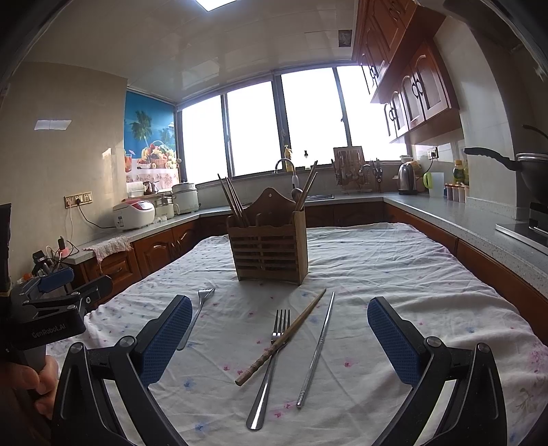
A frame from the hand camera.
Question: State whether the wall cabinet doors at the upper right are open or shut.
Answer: Shut

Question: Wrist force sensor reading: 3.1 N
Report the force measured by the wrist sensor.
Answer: 3.1 N

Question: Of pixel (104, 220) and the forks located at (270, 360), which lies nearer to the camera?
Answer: The forks located at (270, 360)

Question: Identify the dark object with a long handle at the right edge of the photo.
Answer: It is a cooking pan.

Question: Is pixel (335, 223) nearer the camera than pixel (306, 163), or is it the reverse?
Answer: Pixel (335, 223)

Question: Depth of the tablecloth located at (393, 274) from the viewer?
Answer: 36 centimeters

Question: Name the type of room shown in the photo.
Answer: A kitchen

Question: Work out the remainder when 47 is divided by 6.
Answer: The remainder is 5.

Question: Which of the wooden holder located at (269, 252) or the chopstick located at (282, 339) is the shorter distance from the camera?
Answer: The chopstick

